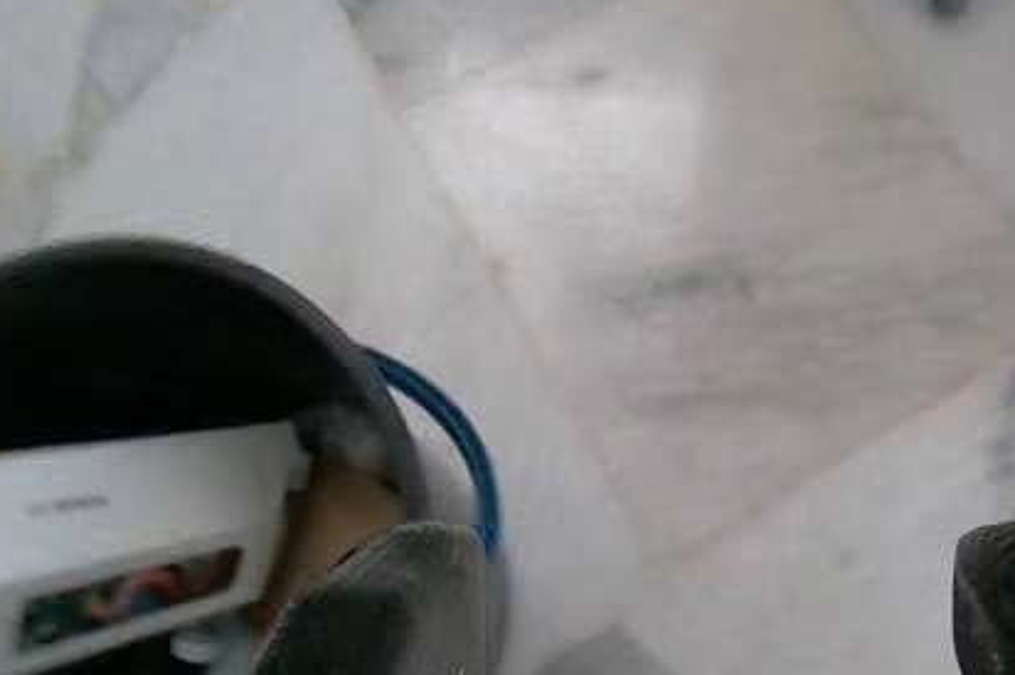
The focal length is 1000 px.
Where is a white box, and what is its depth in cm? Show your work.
Position in the image: (67, 550)
Endpoints: (65, 447), (88, 655)
Apparent size = √((88 − 65)² + (655 − 447)²) = 209 px
Real size ≈ 11.1 cm
Distance from the camera = focal length × real size / apparent size = 1000 × 11.1 / 209 = 53.1 cm
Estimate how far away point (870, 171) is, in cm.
68.6
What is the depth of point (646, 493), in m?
0.665
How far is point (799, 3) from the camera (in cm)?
71.4
